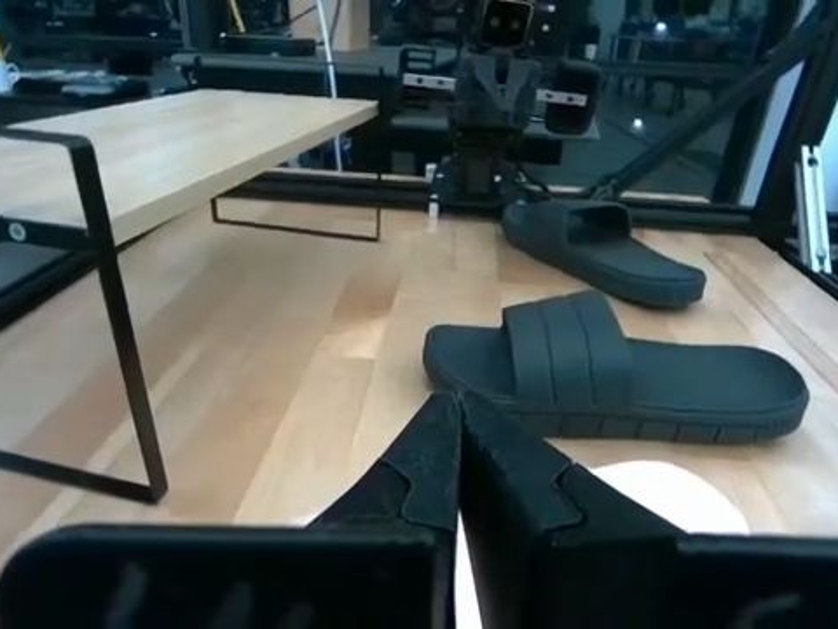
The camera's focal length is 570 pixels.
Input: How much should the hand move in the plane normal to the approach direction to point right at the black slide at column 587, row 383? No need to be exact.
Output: Right 10cm, then down 9cm
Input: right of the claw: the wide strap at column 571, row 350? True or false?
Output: True
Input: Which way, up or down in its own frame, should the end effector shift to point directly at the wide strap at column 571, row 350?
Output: Down
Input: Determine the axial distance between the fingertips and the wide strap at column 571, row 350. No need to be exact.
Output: 21cm
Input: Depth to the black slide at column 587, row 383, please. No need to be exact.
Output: 33cm
